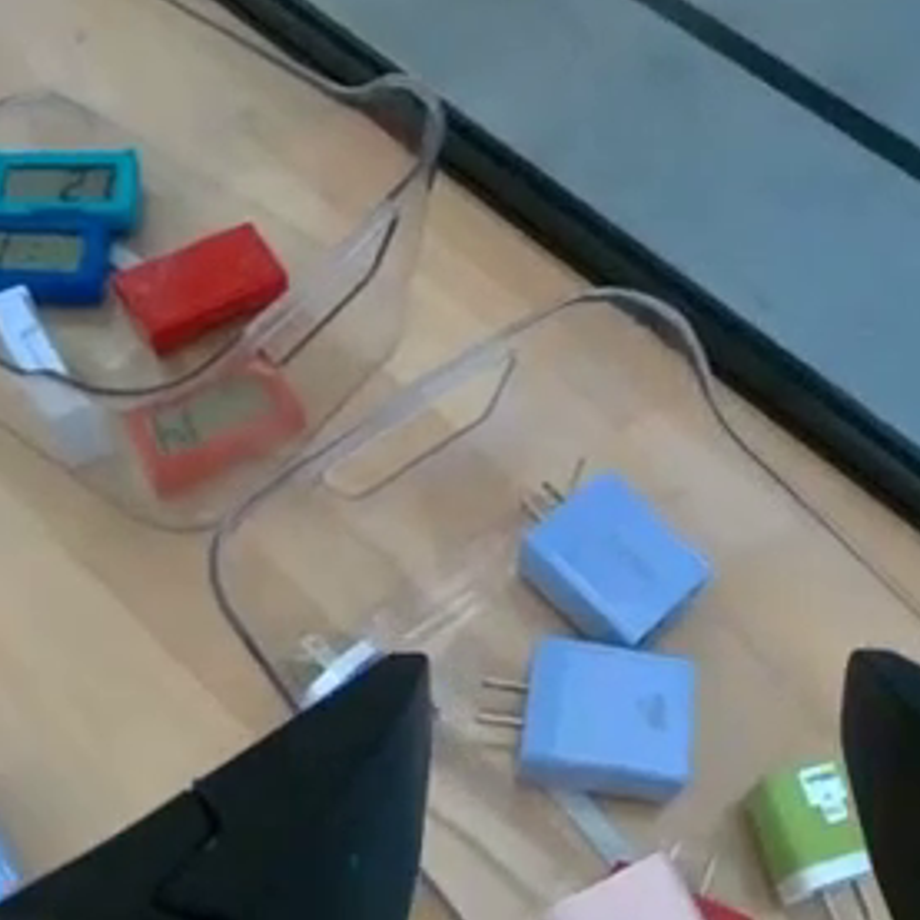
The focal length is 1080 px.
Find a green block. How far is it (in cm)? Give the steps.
Location: (802, 815)
Edges: (787, 768), (827, 887)
Span in pixels = sqrt((827 - 787)**2 + (887 - 768)**2) = 126 px
True span ~ 3.9 cm
Distance from the camera = focal length * true span / span in pixels = 1080 * 3.9 / 126 = 33.4 cm
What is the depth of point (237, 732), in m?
0.375
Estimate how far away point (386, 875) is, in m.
0.087
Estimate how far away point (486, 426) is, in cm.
44.7
